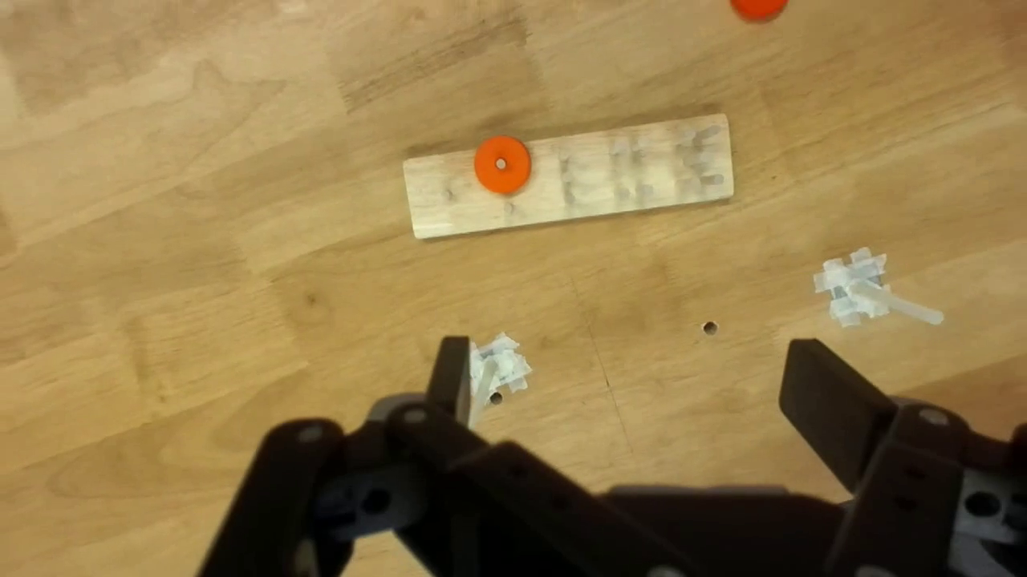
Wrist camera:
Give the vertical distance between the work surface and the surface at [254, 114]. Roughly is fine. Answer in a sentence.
The surface at [254, 114] is 0 inches above the work surface.
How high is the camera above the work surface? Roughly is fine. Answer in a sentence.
The camera is 16 inches above the work surface.
